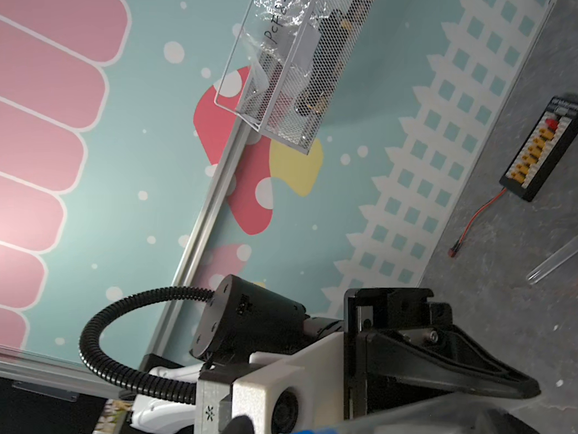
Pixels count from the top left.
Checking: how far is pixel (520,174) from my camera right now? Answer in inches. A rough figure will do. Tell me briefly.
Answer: It's 20 inches away.
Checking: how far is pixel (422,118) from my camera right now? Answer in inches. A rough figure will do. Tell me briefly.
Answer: It's 28 inches away.
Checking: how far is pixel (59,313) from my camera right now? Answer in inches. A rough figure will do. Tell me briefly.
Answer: It's 29 inches away.
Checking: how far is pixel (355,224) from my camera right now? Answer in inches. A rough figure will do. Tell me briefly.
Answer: It's 30 inches away.
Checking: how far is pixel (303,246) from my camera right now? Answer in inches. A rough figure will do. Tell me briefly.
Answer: It's 30 inches away.
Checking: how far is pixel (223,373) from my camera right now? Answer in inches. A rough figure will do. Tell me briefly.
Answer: It's 7 inches away.
